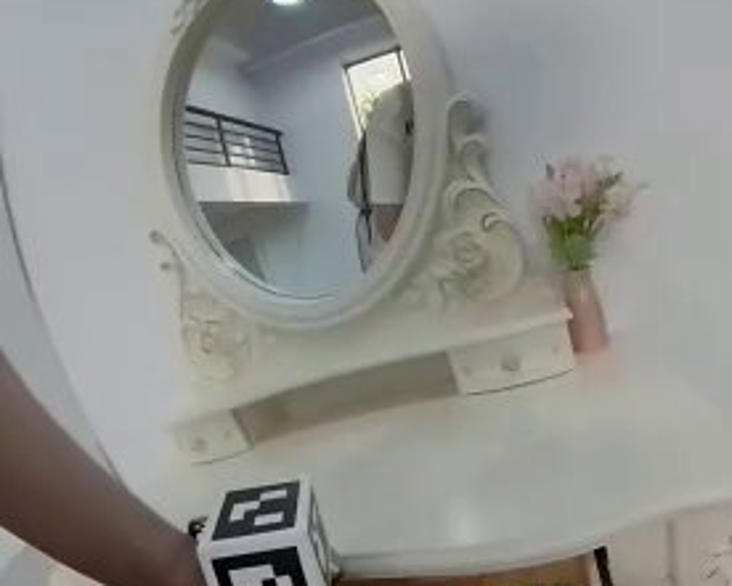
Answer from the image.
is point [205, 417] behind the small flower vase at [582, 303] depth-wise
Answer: Yes.
